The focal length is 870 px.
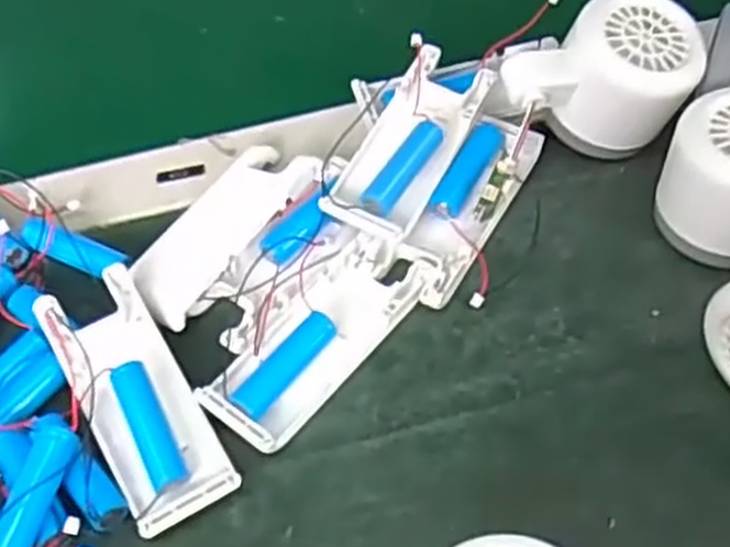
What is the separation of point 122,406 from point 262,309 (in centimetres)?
6.9

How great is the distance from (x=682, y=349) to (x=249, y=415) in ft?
0.560

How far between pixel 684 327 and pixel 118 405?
0.735 ft

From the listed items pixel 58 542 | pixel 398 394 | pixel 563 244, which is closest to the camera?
pixel 58 542

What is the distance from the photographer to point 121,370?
0.330m

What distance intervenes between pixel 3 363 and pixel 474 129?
229 mm

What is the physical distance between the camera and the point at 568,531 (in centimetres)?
30.9

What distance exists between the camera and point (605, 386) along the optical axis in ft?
1.117

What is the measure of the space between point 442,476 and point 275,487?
62mm

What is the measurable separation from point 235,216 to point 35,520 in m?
0.148

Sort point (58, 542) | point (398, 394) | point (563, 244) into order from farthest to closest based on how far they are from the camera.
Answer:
point (563, 244) → point (398, 394) → point (58, 542)

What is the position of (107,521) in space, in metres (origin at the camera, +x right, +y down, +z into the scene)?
(-0.093, 0.090, 0.314)

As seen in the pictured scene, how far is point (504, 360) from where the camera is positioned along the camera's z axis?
35.1cm

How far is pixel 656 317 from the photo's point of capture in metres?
0.359

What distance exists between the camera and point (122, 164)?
0.417 meters

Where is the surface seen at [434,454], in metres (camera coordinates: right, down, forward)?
(0.026, 0.068, 0.330)

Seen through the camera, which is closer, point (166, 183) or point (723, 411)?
point (723, 411)

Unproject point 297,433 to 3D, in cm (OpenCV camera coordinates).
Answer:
(-2.6, 6.1, 33.3)

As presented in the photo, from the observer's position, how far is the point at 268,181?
39.2cm

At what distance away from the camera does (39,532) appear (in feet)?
0.988

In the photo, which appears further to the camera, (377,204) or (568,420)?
(377,204)

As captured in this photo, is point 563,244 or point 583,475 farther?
point 563,244

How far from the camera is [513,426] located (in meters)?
0.334
